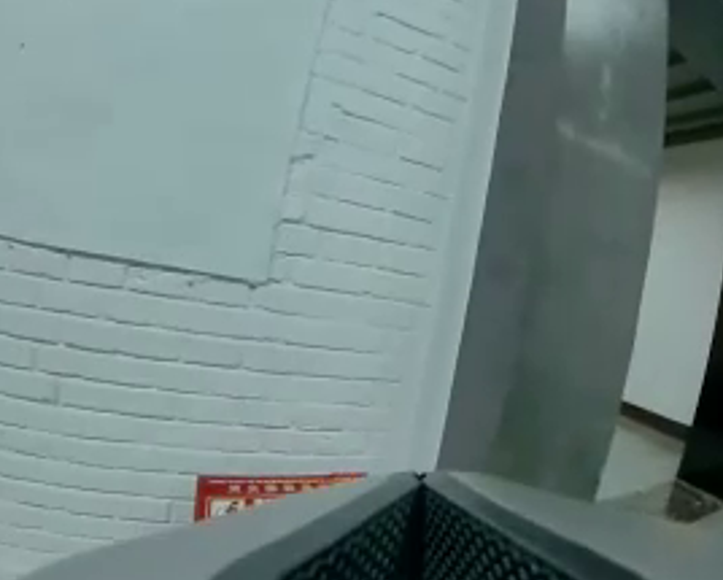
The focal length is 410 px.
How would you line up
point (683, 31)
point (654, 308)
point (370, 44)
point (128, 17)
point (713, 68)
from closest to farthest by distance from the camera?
point (128, 17) → point (370, 44) → point (683, 31) → point (713, 68) → point (654, 308)

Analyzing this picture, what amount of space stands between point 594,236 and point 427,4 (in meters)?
0.666

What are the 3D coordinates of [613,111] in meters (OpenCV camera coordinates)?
(0.559, -0.395, 0.758)

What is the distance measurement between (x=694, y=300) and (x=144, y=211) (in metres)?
3.189

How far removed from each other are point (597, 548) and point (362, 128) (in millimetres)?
864

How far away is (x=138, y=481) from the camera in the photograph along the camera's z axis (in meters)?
0.793

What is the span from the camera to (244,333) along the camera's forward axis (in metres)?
0.821

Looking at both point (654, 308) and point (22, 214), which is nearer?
point (22, 214)

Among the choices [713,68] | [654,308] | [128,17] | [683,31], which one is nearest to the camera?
[128,17]

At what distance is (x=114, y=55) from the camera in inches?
26.00

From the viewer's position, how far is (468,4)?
854mm

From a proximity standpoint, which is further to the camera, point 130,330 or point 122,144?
point 130,330

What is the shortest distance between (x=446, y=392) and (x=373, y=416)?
7.12 inches

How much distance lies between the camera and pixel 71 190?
2.231 feet

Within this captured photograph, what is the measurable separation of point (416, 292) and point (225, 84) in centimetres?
60.1

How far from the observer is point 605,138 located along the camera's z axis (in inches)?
29.82

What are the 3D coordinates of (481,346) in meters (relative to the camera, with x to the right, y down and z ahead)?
(0.259, 0.125, 0.856)

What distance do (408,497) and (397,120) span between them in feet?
2.841

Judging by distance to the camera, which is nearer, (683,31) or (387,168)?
(387,168)

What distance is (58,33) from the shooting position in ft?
2.025

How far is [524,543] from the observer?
0.071 meters

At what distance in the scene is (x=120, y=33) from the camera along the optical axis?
0.656 meters

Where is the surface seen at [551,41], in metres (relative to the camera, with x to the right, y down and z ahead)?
(0.406, -0.538, 0.733)
